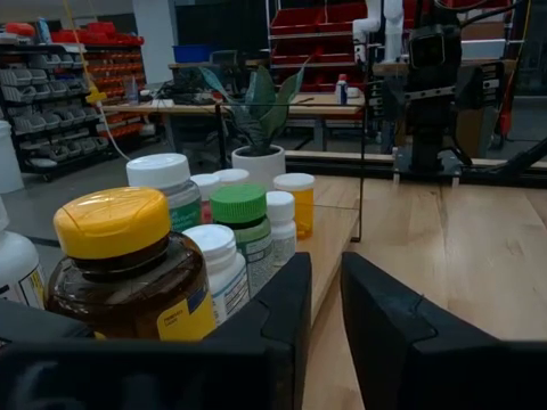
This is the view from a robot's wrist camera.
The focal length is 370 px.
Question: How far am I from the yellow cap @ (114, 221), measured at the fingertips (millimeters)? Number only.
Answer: 95

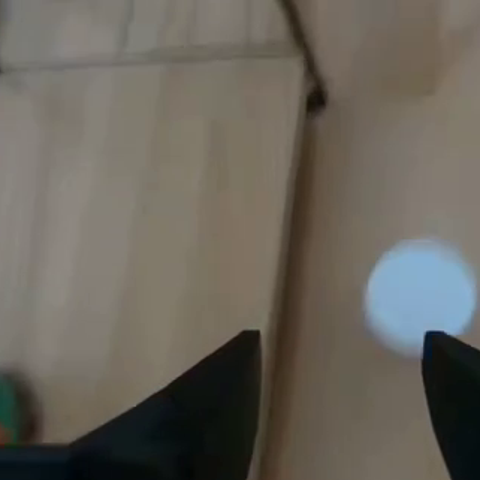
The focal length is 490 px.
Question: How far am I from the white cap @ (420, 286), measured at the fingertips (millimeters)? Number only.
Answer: 72

